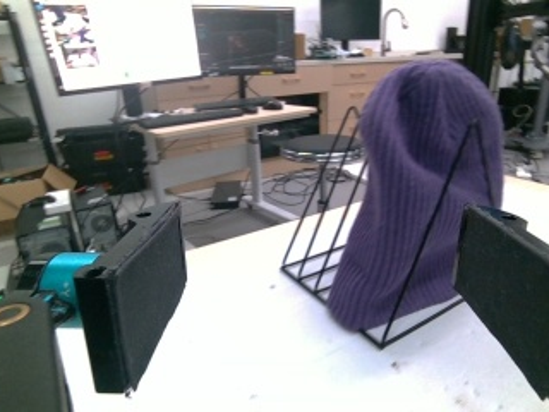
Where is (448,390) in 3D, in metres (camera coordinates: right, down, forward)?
(0.128, 0.136, 0.269)

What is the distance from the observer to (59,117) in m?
2.746

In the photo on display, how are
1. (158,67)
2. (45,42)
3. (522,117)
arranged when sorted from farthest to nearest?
(522,117), (158,67), (45,42)

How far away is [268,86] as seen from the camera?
2642 millimetres

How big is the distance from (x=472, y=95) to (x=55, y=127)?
306.3 cm

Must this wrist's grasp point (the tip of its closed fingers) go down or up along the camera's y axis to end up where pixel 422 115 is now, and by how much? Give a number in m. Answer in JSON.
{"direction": "up", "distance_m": 0.081}

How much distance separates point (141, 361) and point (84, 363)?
29.4 cm

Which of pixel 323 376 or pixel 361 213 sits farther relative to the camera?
pixel 361 213

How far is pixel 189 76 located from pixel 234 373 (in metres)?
1.649

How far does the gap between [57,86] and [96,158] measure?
4.103 ft

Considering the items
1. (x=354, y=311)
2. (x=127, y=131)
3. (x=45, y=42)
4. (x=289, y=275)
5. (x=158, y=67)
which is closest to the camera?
(x=354, y=311)

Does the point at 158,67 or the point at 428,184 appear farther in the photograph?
the point at 158,67

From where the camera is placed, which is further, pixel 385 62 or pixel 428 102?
pixel 385 62

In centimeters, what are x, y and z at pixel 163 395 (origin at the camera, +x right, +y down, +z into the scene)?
(-8.4, 14.3, 28.3)

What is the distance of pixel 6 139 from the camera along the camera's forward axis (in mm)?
2448

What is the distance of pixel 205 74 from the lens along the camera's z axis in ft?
6.098

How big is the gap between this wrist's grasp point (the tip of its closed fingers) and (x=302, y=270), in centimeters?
32.9

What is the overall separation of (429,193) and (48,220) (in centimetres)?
146.4

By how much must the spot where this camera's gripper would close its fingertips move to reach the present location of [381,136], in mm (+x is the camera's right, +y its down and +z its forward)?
(69, -60, 166)

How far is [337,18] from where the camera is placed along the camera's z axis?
318.2cm

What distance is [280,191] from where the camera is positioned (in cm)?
261.8

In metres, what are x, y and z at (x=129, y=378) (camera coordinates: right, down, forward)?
(-0.028, 0.033, 0.073)

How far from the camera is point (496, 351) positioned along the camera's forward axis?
30.0cm

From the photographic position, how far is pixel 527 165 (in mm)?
2845

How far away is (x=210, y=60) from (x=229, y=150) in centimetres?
46.9

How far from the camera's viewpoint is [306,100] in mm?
2894

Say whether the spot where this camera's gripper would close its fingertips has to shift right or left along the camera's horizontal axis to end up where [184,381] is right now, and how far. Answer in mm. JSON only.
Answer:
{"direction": "left", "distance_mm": 83}
